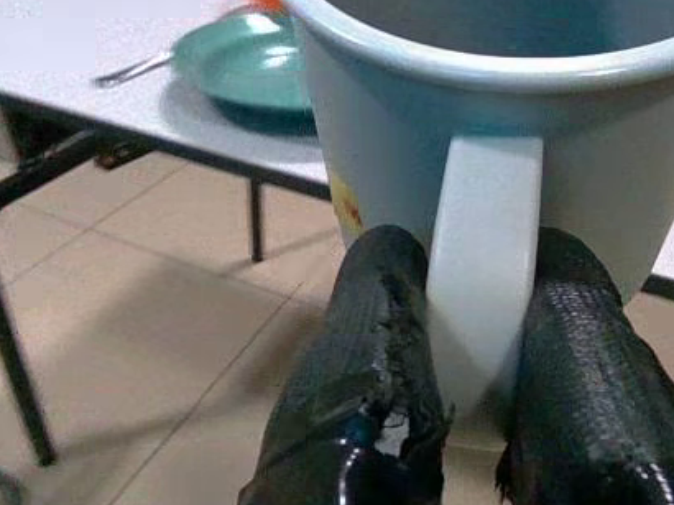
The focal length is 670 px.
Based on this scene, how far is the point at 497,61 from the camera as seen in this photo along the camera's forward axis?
7.3 cm

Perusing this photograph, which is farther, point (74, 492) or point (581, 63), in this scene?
point (74, 492)

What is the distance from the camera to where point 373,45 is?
0.259 ft

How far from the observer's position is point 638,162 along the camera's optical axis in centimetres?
8.7

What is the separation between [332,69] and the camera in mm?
90

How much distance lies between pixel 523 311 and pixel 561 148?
2.4 centimetres

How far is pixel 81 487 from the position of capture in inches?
38.40

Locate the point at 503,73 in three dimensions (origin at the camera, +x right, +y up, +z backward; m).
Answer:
(0.019, 0.020, -0.072)

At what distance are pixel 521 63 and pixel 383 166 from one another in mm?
33

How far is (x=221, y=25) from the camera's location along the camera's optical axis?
55.0 cm

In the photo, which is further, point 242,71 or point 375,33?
point 242,71

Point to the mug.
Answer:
(533, 55)

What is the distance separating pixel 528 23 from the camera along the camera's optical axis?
14.6 centimetres

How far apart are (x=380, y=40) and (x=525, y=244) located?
0.03 meters

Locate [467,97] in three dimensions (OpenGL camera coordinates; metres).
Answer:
(0.016, 0.019, -0.077)

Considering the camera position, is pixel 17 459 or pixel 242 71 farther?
pixel 17 459

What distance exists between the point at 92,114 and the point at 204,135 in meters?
0.09

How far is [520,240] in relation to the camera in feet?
0.24
